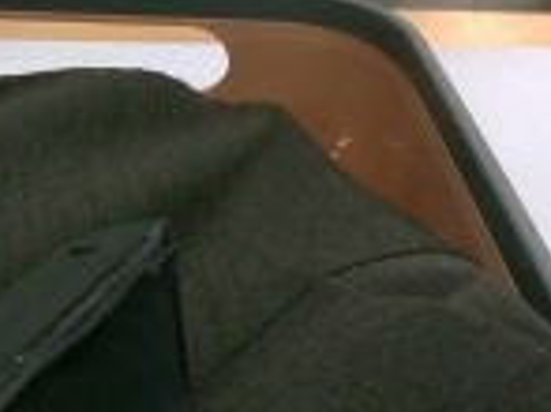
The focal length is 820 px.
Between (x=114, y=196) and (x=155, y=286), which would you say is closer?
(x=155, y=286)

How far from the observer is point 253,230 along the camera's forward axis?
0.198 m

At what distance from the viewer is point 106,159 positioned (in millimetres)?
203

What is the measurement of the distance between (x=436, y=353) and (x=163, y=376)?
29 mm

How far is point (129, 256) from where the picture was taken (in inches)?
3.45

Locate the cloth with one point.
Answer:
(230,391)

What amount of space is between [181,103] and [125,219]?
0.186 feet

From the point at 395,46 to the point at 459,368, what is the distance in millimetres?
173

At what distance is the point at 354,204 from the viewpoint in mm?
206

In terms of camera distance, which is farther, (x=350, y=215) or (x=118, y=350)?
(x=350, y=215)

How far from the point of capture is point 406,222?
0.194m

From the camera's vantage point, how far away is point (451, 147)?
0.202m

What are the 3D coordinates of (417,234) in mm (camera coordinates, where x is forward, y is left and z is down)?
(187, -33, 7)

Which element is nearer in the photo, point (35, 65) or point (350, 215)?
point (350, 215)

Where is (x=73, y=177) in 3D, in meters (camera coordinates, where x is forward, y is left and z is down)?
(0.191, 0.042, -0.006)

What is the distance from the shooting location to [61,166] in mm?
194

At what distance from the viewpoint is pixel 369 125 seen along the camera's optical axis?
10.54 inches

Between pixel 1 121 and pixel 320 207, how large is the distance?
0.243 ft
